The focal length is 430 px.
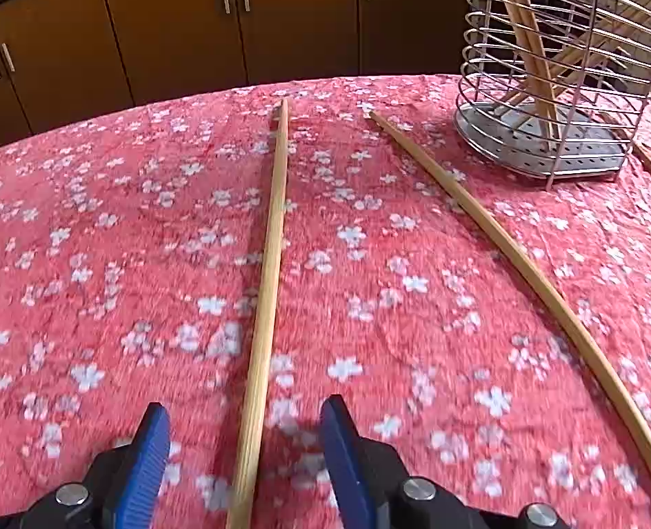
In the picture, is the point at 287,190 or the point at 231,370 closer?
the point at 231,370

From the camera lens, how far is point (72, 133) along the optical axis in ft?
0.848

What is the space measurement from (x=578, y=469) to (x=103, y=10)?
1.357 metres

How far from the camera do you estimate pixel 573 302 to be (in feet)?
0.525

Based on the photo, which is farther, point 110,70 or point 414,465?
point 110,70

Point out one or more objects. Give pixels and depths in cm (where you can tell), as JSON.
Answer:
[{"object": "wire utensil holder", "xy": [557, 63]}, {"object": "bamboo chopstick", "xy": [267, 298], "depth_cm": 15.3}, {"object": "red floral tablecloth", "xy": [6, 339], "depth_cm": 13.7}]

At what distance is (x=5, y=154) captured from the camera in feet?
0.812

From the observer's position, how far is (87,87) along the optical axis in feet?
3.612

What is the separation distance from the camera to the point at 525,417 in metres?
0.124

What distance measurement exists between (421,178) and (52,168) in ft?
0.726

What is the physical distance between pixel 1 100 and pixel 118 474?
1470 mm

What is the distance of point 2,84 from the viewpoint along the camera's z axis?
969 millimetres

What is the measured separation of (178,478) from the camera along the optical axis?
0.107m

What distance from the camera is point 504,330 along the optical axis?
0.149m

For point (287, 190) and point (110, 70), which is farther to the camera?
point (110, 70)

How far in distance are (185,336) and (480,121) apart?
0.698ft

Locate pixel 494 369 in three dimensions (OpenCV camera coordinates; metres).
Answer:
(0.060, 0.035, 0.138)

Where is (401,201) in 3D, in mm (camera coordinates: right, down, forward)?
(37, -30, 201)
